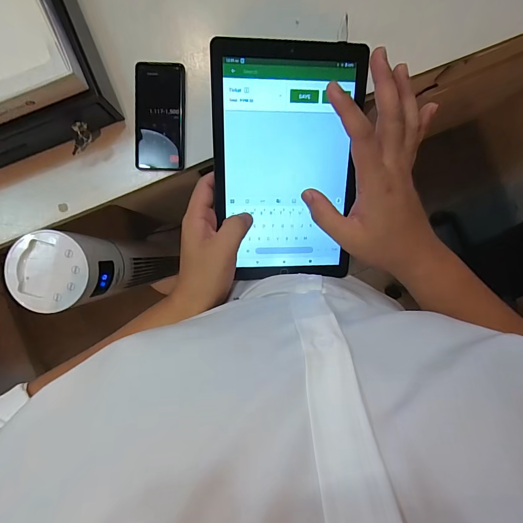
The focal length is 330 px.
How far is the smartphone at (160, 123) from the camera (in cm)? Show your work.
Opposite edges: (159, 62), (159, 170)
Physical size across the line of sight ≈ 17.2 cm
Apparent size = 170 − 62 = 108 px
Distance from the camera = focal length × physical size ÷ apparent size = 330 × 17.2 ÷ 108 = 52.6 cm
